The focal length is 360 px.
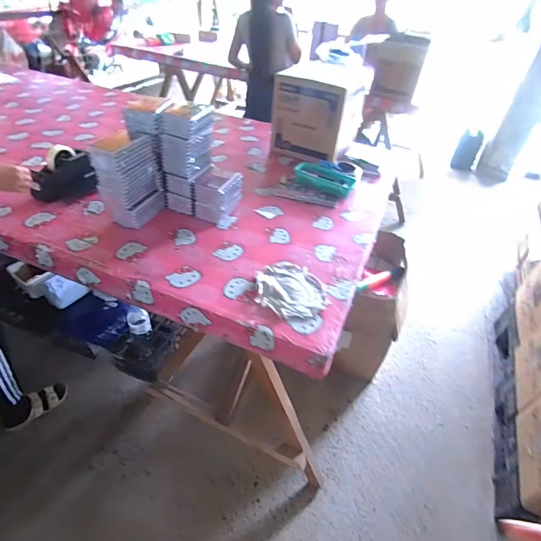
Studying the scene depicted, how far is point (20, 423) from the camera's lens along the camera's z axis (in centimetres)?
161.5

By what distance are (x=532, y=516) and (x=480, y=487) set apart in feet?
1.179

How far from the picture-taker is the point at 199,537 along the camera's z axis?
1.401 metres

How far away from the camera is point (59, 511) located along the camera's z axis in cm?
135.1

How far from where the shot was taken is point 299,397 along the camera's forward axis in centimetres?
165.9

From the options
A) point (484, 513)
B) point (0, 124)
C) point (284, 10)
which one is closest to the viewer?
point (484, 513)

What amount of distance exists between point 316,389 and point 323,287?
91.0cm

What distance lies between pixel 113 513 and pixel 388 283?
1.641 metres

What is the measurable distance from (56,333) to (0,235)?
61.9 cm

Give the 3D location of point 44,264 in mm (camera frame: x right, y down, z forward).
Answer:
(-647, -18, 1040)

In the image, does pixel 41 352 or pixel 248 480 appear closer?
pixel 248 480

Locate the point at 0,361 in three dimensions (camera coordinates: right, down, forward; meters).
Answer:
(-1.019, 0.344, 1.370)

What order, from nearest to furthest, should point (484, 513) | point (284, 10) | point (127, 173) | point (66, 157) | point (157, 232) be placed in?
1. point (127, 173)
2. point (157, 232)
3. point (66, 157)
4. point (484, 513)
5. point (284, 10)

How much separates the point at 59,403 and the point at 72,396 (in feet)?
0.189

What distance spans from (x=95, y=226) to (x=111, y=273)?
0.845 feet

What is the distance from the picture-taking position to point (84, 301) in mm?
1631

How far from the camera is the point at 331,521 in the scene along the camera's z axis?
1373 millimetres

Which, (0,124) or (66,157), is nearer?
(66,157)

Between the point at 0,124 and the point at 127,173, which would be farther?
the point at 0,124

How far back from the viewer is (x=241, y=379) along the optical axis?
1.367 meters

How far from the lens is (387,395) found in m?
1.854

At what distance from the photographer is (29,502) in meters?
1.355

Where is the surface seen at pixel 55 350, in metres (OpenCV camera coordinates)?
(-1.058, 0.394, 1.785)
